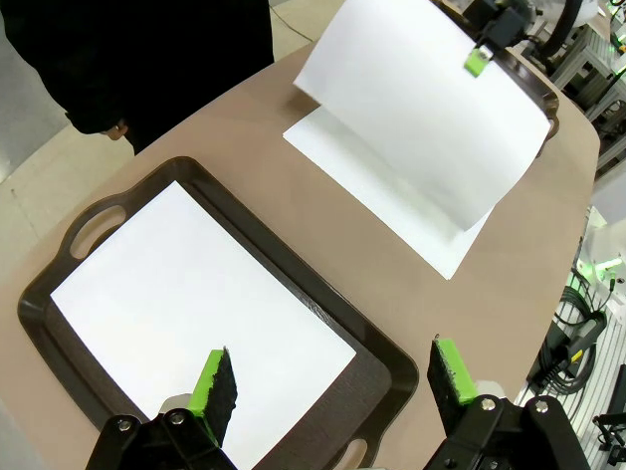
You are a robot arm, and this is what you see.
Query: Depth of the trayed sheet located at (193,306) from the viewer?
Result: 0.369 m
